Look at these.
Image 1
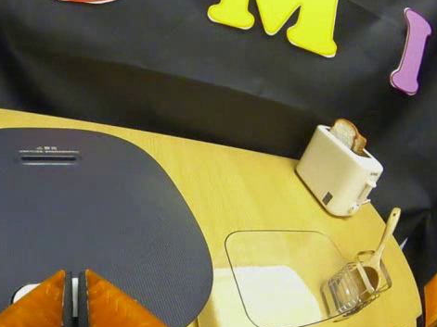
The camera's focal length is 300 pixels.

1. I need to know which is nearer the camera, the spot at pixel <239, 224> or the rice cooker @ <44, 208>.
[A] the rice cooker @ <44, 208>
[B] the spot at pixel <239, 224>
[A]
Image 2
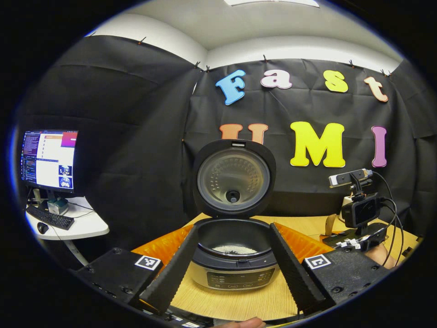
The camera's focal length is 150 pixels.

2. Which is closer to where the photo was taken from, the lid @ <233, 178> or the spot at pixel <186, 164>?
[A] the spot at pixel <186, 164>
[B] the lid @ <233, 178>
[B]
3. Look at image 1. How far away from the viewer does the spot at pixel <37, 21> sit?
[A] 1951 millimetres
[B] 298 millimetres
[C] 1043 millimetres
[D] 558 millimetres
[D]
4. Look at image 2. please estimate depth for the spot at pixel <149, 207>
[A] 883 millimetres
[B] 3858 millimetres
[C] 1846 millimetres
[A]
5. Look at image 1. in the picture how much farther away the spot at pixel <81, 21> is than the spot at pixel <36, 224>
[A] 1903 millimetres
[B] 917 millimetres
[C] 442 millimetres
[C]
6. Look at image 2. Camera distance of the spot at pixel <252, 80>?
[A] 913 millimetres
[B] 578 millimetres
[A]
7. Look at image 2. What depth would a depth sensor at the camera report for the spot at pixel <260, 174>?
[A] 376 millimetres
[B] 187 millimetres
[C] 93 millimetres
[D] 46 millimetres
[A]
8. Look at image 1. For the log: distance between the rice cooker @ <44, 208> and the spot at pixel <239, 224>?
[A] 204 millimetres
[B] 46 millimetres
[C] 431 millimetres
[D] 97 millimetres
[C]
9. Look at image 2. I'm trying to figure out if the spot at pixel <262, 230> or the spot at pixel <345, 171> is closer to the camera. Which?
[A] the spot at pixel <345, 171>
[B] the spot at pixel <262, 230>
[B]
